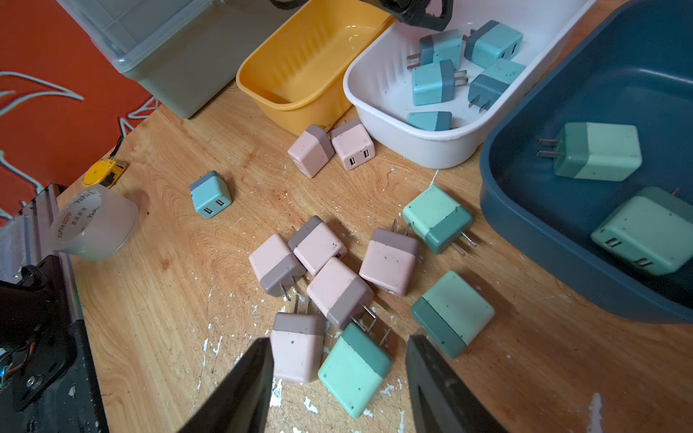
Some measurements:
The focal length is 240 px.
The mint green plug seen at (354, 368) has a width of 0.04 m.
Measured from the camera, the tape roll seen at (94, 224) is 0.32 m away.
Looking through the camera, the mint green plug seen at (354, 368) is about 0.18 m away.
